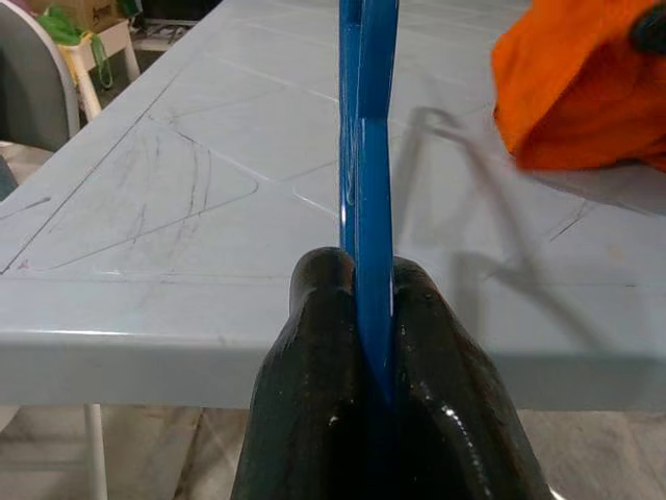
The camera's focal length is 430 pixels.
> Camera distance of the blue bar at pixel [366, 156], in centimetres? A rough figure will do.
9 cm or so.
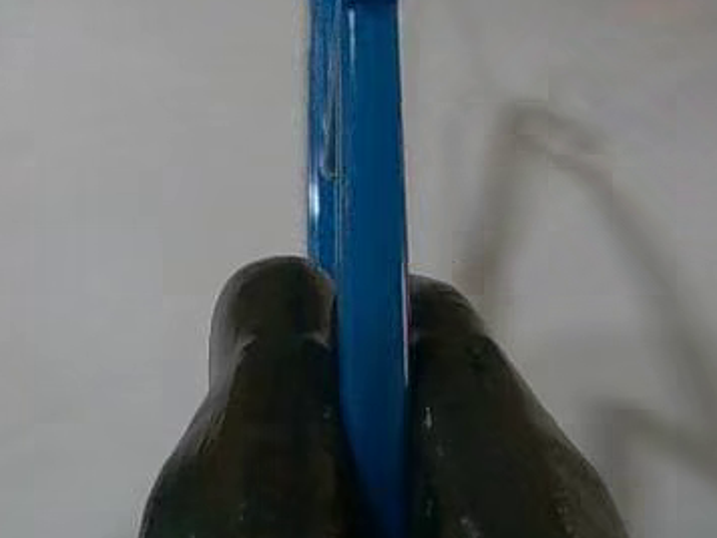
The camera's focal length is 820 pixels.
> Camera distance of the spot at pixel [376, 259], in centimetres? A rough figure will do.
7 cm or so.
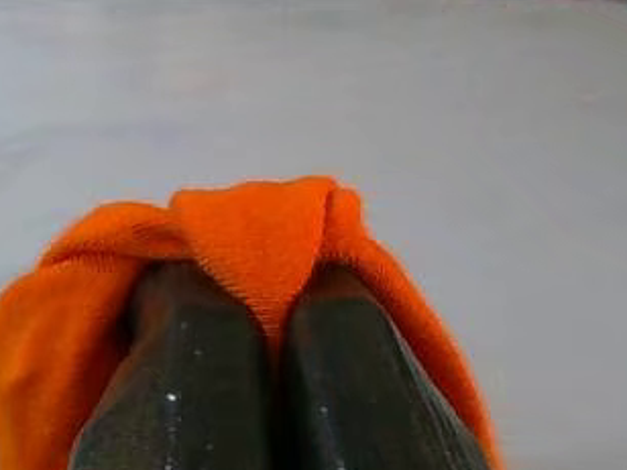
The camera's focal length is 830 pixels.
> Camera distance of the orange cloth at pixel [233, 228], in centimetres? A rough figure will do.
9 cm or so.
